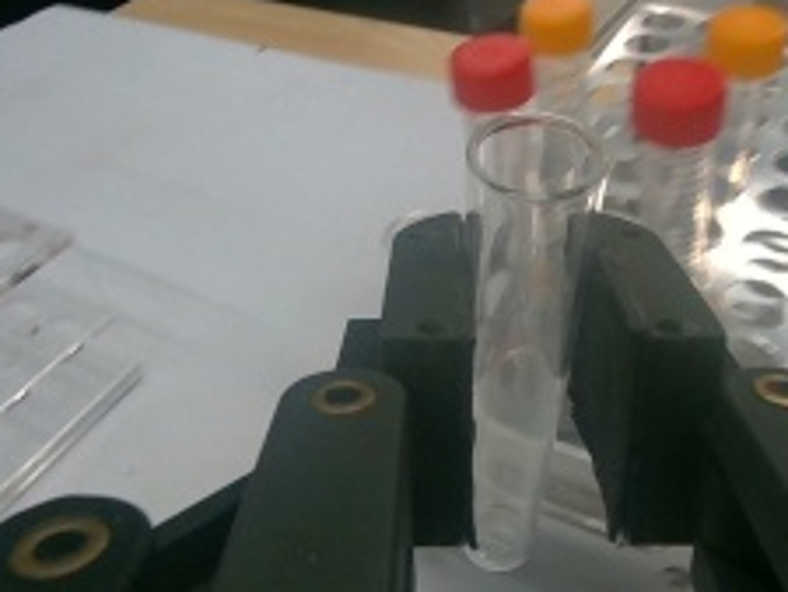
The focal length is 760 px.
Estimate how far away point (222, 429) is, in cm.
27.2
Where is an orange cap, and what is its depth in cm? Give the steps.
Pixel: (555, 15)
Opposite edges: (520, 22), (590, 22)
Apparent span = 590 - 520 = 70 px
Actual span ≈ 2.0 cm
Depth = focal length · actual span / apparent span = 760 · 2.0 / 70 = 21.7 cm
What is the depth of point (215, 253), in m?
0.345
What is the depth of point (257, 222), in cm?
36.1
